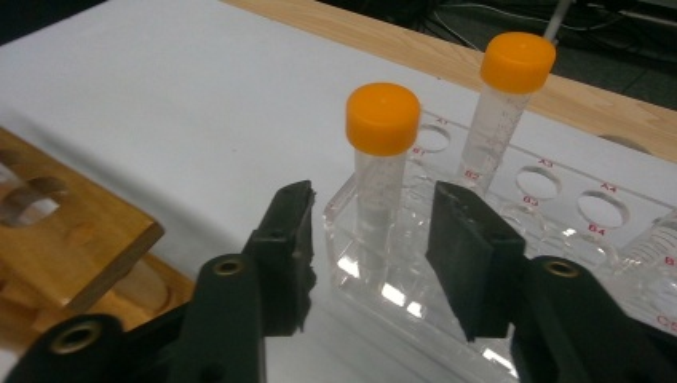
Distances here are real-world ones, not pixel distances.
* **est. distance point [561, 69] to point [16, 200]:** 163 cm.
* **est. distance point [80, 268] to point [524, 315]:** 12 cm.
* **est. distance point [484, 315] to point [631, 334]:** 3 cm.
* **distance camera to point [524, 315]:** 7 cm.
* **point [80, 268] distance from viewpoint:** 11 cm.
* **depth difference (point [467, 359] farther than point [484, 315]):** 9 cm.
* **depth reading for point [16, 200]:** 12 cm.
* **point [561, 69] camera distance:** 134 cm.
